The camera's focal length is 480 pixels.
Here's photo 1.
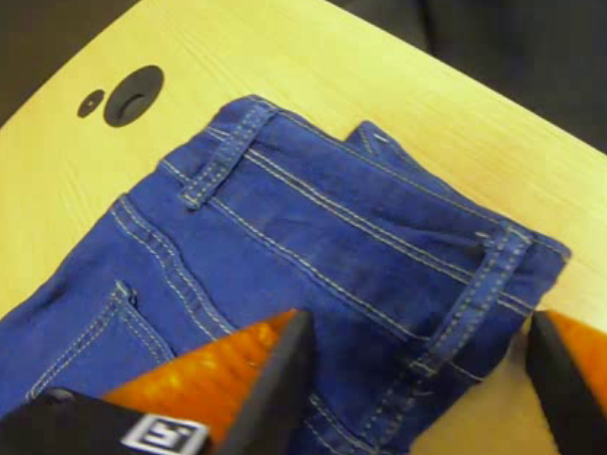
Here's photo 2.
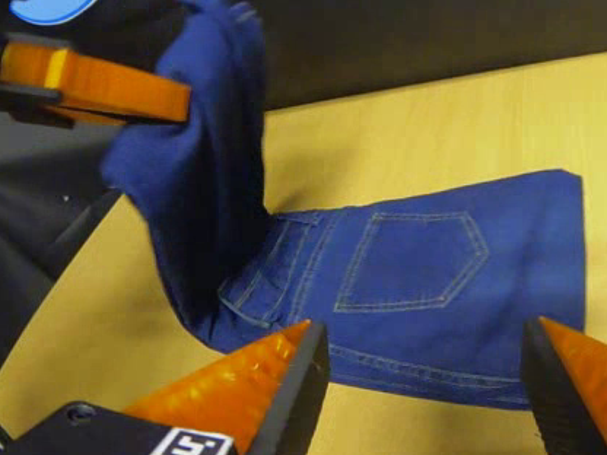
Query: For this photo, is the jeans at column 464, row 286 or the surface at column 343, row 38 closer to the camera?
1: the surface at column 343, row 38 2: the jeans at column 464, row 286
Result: 2
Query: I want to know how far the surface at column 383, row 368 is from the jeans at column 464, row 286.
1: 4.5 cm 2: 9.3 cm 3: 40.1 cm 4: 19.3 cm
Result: 2
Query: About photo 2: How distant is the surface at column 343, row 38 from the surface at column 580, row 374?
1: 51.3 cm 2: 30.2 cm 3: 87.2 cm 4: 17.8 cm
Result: 1
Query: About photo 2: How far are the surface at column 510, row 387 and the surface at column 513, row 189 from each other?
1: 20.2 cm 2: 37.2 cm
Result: 1
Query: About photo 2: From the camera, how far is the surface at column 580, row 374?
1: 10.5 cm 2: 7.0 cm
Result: 1
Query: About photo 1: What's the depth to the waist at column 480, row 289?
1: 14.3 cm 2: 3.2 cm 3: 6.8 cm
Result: 1
